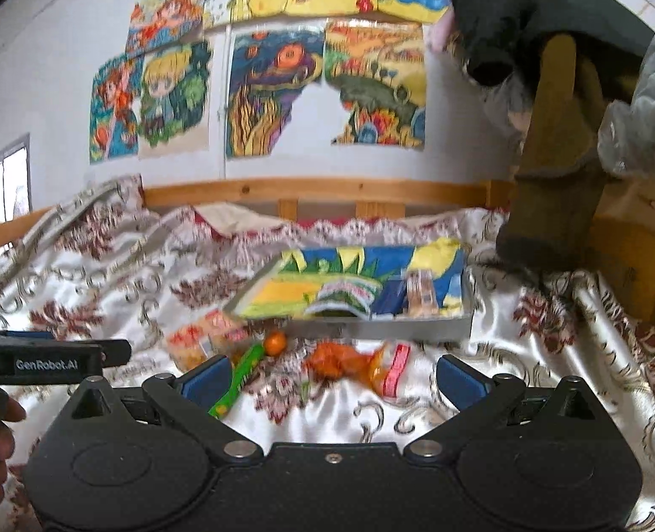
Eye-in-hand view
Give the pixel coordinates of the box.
[385, 328]
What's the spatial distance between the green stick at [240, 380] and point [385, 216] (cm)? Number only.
54.8
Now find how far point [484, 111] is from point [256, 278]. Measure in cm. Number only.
67.6
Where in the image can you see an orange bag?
[342, 363]
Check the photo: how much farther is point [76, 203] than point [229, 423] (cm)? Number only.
28.5
